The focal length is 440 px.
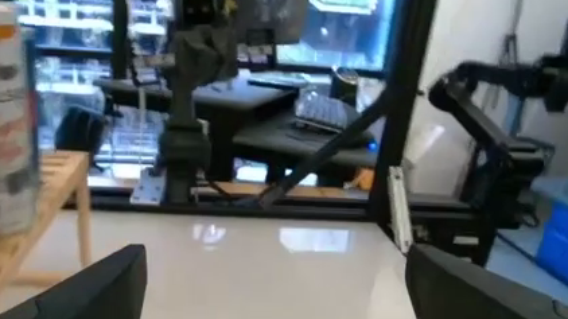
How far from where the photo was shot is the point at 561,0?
366.2 cm

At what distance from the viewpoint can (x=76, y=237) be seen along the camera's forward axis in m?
0.608

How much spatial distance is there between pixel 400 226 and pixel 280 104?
2.159 ft

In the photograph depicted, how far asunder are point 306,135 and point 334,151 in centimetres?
37.8

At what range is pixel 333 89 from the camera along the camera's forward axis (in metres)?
2.047

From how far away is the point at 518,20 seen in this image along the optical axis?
3643 millimetres

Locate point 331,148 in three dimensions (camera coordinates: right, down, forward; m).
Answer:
(0.079, -0.017, 0.761)

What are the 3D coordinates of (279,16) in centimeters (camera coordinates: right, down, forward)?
(-1.7, -39.4, 123.8)

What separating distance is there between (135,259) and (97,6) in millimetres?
3554

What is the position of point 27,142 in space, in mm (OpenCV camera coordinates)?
(-175, -12, 280)

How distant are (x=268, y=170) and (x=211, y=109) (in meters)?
0.201

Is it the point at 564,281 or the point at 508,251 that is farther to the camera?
the point at 508,251

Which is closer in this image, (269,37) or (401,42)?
(269,37)

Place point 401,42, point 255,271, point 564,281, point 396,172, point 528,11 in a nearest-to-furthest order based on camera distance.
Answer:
point 255,271
point 401,42
point 396,172
point 564,281
point 528,11

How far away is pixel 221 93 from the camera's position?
1.136 meters

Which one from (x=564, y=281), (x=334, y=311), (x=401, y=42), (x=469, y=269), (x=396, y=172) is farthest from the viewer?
(x=564, y=281)

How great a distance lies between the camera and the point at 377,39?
384.5 centimetres

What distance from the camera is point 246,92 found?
3.951ft

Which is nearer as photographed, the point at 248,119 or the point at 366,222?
the point at 366,222

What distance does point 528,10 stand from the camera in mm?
3645

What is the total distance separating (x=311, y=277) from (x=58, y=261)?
34.5cm

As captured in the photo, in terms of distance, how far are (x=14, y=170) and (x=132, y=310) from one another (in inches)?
9.14

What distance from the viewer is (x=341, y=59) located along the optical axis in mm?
3828
